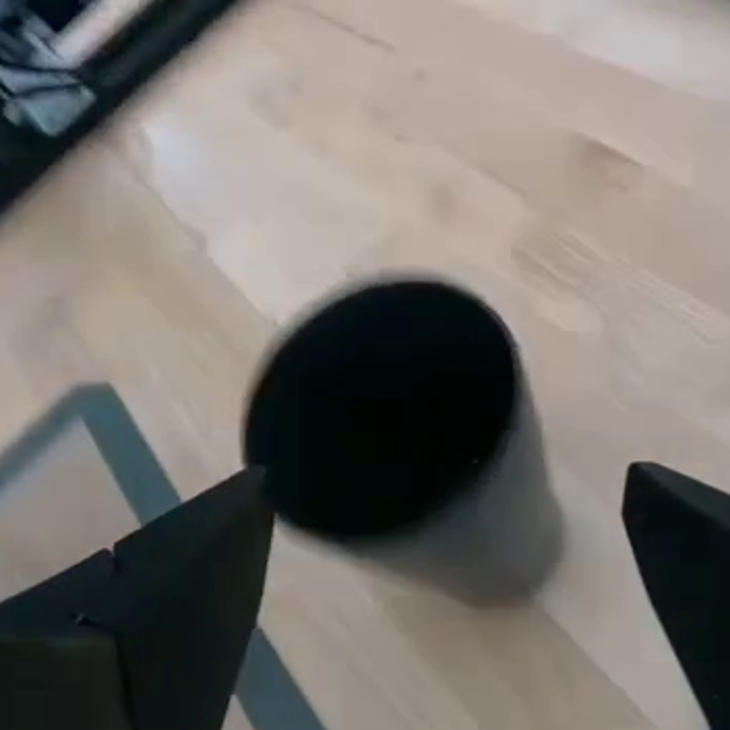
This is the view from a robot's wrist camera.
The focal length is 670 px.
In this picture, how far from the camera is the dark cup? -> 22.8 cm
